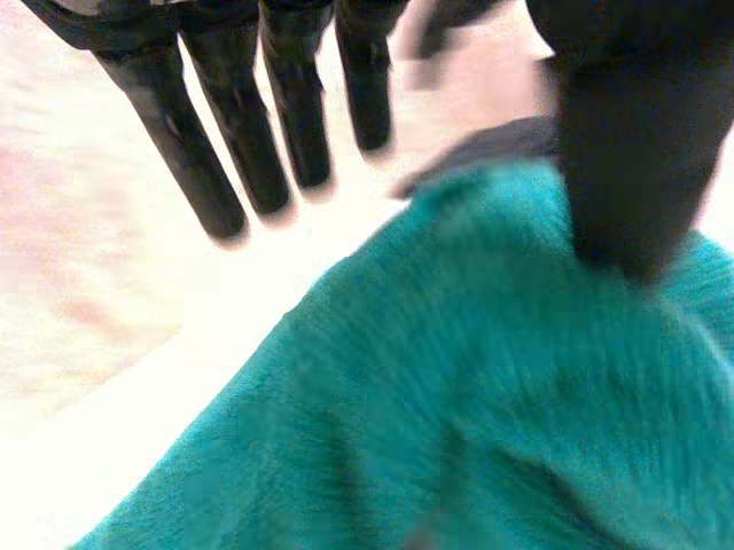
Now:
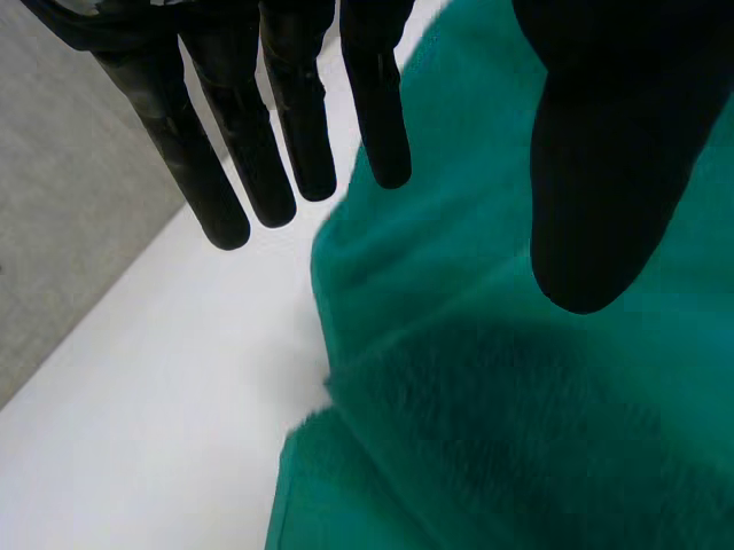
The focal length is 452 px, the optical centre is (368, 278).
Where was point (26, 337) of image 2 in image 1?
out of view
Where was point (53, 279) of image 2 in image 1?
out of view
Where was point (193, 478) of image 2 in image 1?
out of view
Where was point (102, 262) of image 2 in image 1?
out of view
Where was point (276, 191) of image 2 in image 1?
moved
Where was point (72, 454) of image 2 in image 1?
out of view
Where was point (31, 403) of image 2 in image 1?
out of view
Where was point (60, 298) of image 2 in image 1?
out of view
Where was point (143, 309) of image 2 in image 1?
out of view
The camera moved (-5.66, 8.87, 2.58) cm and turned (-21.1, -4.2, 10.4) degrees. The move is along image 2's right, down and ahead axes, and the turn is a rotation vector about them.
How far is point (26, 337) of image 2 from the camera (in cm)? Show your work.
Match in image 1: out of view, so can't triangulate
Depth ≈ 51.5 cm
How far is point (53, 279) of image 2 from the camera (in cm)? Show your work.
Match in image 1: out of view, so can't triangulate
Depth ≈ 52.6 cm
